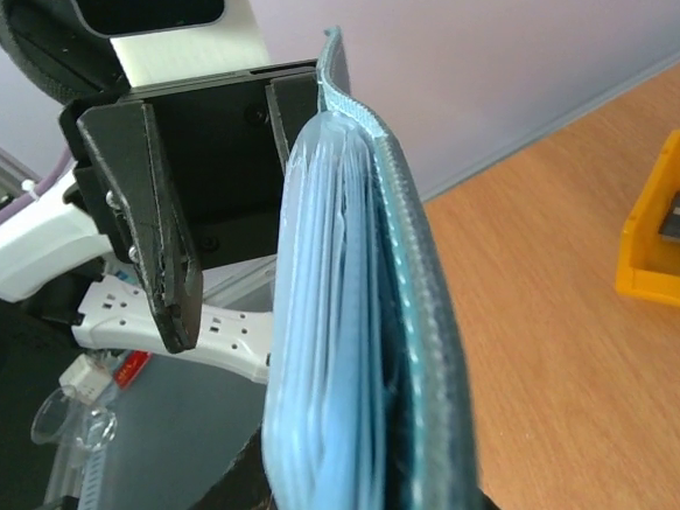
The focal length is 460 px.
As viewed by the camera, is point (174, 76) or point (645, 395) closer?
point (174, 76)

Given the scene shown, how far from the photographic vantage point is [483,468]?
1.481ft

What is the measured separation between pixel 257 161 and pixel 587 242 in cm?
49.1

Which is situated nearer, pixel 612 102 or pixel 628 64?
pixel 612 102

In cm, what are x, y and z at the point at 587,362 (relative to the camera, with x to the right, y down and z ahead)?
(24.9, 10.8, 46.1)

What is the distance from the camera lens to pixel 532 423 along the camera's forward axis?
1.488 ft

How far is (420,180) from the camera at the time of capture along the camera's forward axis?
76.8cm

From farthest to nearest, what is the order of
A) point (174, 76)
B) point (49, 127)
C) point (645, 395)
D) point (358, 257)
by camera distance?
1. point (49, 127)
2. point (645, 395)
3. point (174, 76)
4. point (358, 257)

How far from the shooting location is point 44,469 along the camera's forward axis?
2.642 feet

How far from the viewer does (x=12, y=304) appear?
15.32 inches

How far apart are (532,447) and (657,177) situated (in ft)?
0.96

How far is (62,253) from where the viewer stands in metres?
0.34

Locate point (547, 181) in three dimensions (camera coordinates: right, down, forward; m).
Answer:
(0.280, -0.099, 0.614)

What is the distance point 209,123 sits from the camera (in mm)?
150

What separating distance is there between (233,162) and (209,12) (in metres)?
0.05

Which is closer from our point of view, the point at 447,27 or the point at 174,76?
the point at 174,76

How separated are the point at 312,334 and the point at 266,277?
2.435ft

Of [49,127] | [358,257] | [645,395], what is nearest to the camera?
[358,257]

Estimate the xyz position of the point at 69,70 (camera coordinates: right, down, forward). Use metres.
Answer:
(-0.125, -0.085, 0.208)

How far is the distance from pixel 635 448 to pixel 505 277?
8.80 inches

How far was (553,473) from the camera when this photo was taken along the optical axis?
0.42 metres

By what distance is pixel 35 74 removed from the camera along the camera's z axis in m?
0.21

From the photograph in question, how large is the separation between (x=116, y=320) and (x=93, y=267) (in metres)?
0.06
